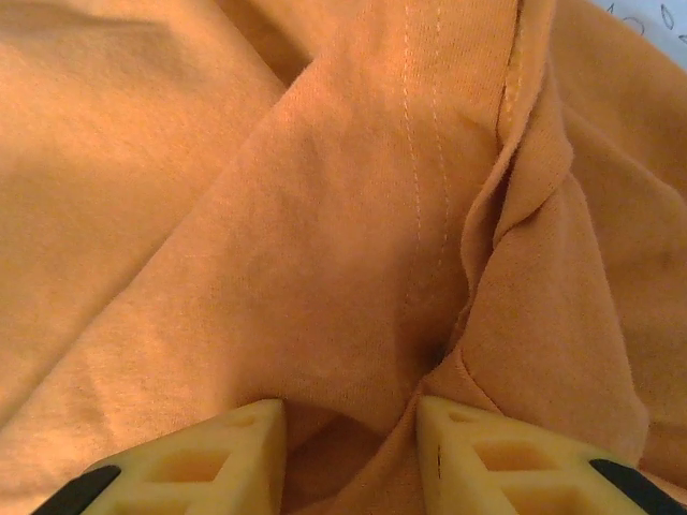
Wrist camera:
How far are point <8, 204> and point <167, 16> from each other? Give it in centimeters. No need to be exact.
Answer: Around 6 cm
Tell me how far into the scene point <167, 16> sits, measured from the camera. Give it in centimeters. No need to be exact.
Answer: Around 10 cm
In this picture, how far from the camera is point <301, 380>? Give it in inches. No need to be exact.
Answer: Around 4 in
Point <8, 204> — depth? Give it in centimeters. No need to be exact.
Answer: Around 10 cm
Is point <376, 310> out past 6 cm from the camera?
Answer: Yes
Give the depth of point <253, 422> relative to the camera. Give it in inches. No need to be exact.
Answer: Around 3 in
